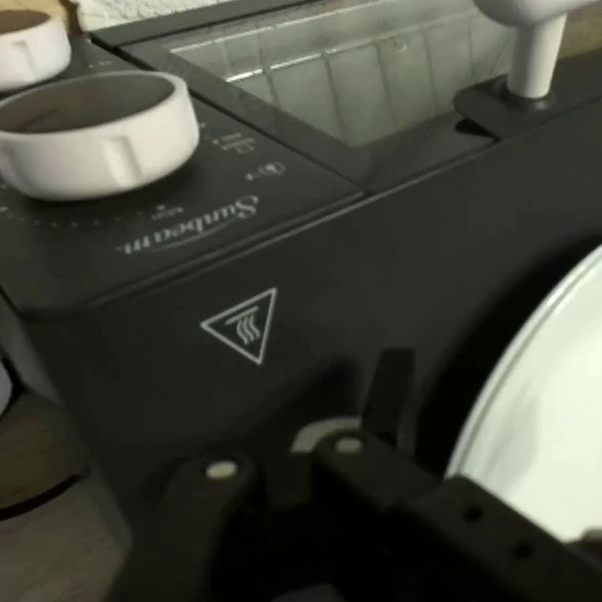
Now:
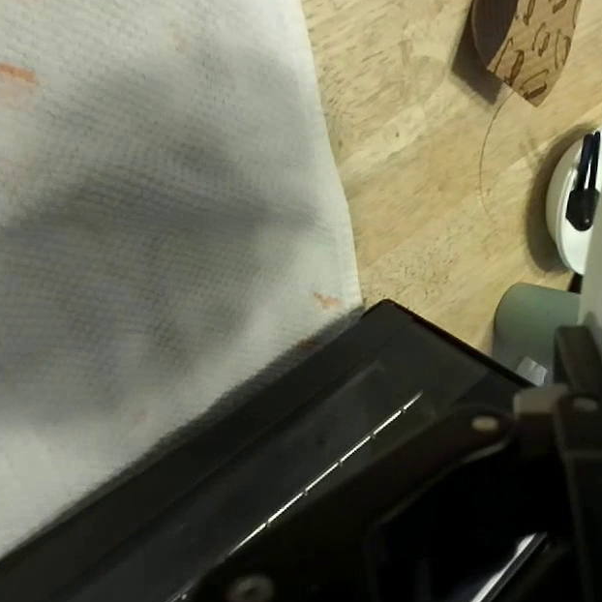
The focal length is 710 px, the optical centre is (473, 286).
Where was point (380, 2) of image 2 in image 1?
out of view
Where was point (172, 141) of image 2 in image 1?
out of view
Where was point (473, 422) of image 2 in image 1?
on the gripper
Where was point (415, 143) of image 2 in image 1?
out of view
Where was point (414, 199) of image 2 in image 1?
out of view
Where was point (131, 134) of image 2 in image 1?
out of view
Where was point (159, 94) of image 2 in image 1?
out of view
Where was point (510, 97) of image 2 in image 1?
out of view
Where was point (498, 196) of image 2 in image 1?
out of view
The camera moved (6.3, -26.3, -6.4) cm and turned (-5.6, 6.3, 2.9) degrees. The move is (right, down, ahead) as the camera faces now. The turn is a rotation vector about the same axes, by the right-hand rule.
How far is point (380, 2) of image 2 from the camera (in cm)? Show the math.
In image 1: out of view, so can't triangulate
Depth by eye ≈ 41.6 cm
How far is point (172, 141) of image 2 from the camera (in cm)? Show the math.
In image 1: out of view, so can't triangulate
Depth by eye ≈ 34.4 cm
